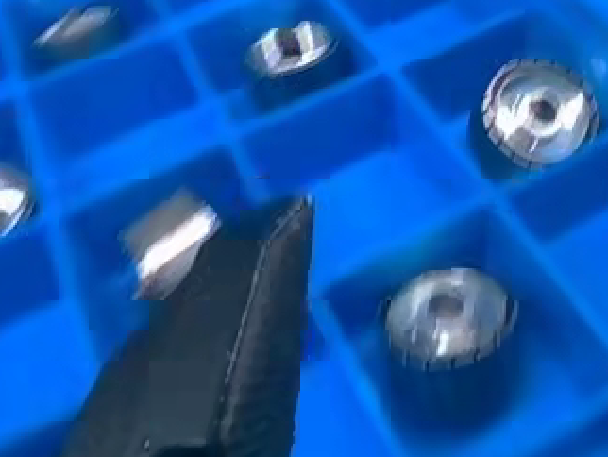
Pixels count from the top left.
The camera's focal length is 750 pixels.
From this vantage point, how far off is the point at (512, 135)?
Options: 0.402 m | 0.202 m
0.202 m
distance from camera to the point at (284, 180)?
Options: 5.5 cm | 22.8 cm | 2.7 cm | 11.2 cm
22.8 cm
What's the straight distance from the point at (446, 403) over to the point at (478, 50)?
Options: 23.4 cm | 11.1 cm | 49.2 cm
11.1 cm
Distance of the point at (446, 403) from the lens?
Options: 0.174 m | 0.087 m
0.174 m
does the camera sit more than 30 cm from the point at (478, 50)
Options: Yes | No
No
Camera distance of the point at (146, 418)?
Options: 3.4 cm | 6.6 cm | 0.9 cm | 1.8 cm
6.6 cm
